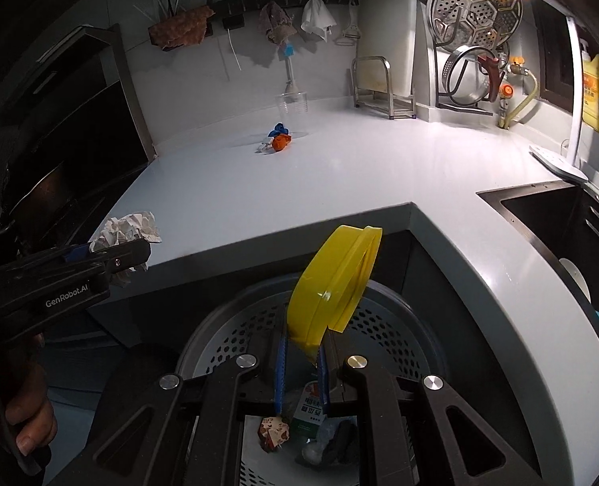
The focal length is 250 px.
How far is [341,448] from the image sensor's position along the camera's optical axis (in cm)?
27.3

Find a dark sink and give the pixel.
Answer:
(558, 225)

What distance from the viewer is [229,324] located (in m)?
0.263

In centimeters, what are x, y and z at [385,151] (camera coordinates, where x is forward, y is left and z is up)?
(35.6, -13.6, 14.8)

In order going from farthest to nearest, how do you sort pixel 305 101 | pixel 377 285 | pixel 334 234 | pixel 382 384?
1. pixel 305 101
2. pixel 377 285
3. pixel 334 234
4. pixel 382 384

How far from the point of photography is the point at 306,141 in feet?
1.431

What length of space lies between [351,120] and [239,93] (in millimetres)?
347

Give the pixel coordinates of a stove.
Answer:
(59, 145)

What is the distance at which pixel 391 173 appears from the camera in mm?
293

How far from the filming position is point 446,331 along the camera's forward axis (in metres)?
0.232

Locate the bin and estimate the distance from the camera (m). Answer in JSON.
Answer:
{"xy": [379, 325], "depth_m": 0.264}

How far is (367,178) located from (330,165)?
0.067 meters

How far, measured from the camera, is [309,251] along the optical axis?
25.4cm

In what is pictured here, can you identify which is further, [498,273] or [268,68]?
[268,68]

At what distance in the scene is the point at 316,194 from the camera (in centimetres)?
27.4

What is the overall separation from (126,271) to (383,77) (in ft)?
2.089

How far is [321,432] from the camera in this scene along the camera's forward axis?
30.8 centimetres

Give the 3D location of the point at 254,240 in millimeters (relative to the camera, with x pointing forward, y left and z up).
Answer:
(233, 43, 3)

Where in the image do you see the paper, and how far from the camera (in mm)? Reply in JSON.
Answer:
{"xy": [125, 231], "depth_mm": 155}

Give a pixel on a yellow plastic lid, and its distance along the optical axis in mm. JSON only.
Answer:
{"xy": [335, 289], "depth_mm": 92}

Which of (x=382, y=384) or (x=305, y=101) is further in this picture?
(x=305, y=101)
